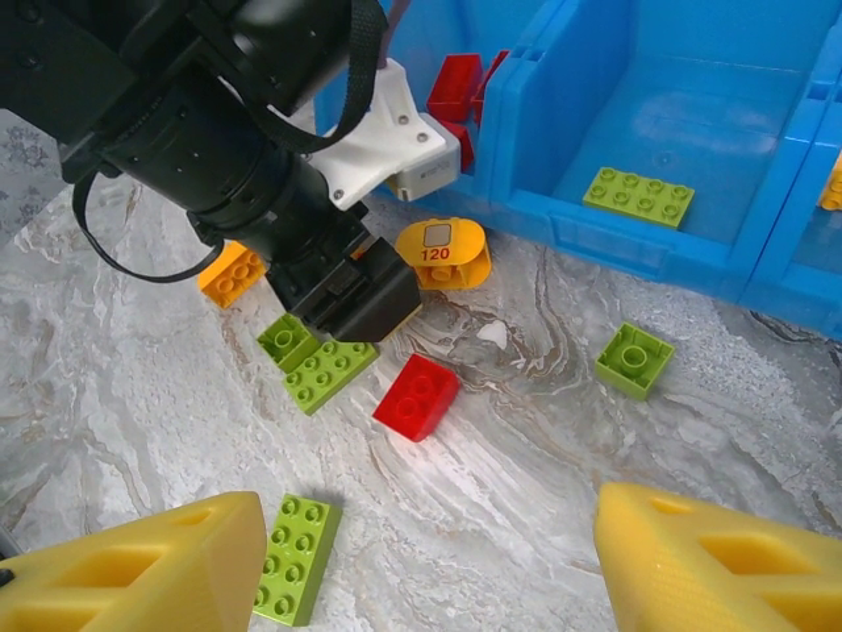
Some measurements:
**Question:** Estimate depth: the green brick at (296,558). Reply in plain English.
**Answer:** Roughly 28.4 centimetres.

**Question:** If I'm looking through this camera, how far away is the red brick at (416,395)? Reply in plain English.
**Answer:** 31.2 centimetres from the camera.

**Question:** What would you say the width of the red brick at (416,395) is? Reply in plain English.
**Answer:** My estimate is 3.7 centimetres.

